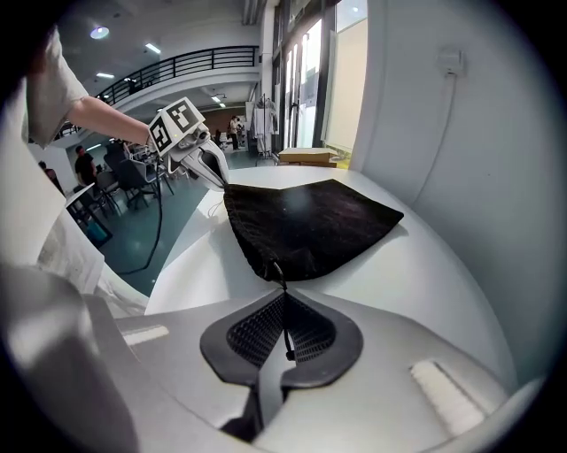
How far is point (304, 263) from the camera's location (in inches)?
6.67

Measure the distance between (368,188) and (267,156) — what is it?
393.6cm

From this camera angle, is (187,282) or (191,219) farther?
(191,219)

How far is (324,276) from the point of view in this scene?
16.6 cm

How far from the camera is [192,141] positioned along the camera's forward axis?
8.02 inches

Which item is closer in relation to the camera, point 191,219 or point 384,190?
point 191,219

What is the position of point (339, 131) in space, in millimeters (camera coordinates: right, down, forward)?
(565, -907, 1115)

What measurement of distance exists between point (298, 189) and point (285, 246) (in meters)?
0.202

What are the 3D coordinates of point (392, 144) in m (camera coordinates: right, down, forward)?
(0.429, -0.304, 0.388)

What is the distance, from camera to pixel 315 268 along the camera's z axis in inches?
6.59

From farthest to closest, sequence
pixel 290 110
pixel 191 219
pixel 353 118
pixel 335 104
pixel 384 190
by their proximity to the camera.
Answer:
pixel 290 110 → pixel 335 104 → pixel 353 118 → pixel 384 190 → pixel 191 219

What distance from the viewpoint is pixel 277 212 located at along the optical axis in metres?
0.263

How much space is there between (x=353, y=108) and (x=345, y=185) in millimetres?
1066

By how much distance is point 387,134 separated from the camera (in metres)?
0.396

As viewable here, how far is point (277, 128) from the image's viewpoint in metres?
2.905

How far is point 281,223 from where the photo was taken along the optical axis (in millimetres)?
239

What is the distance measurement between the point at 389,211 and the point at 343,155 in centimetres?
117.5

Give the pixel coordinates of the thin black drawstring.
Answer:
(289, 344)

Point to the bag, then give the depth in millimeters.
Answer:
(310, 221), 248 millimeters
